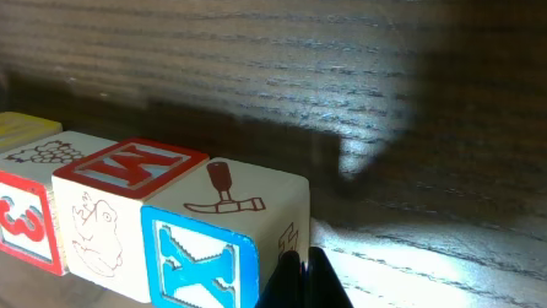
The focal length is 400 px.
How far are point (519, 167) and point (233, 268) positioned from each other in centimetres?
6.3

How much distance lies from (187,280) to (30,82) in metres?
0.098

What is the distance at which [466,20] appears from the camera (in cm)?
7.5

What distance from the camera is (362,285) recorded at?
0.356 ft

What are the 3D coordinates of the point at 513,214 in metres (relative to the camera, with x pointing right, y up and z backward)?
(0.052, -0.013, -0.084)

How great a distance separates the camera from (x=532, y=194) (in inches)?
3.19

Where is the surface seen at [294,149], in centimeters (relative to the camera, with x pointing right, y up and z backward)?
(0.6, 0.1, -10.3)

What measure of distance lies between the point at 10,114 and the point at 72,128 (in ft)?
0.089

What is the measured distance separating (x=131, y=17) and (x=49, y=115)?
5.5 centimetres

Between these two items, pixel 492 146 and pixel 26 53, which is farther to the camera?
pixel 26 53

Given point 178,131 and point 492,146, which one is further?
point 178,131

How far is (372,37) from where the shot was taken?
0.278 feet

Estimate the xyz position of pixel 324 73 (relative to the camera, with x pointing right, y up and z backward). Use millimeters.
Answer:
(12, 19, -92)

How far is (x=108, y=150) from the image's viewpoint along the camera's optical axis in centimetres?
11.5

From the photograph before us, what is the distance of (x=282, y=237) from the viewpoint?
0.092 metres

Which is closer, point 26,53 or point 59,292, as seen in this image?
point 26,53

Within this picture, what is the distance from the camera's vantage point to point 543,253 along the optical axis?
0.084m

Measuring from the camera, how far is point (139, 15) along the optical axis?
0.362 feet

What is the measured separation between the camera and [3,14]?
135 millimetres

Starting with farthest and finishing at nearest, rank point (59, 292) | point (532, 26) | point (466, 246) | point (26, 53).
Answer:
point (59, 292), point (26, 53), point (466, 246), point (532, 26)

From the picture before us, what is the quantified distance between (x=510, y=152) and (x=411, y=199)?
0.95 inches

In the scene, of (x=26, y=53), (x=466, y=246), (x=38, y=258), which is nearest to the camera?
(x=466, y=246)

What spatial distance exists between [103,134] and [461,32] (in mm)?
111
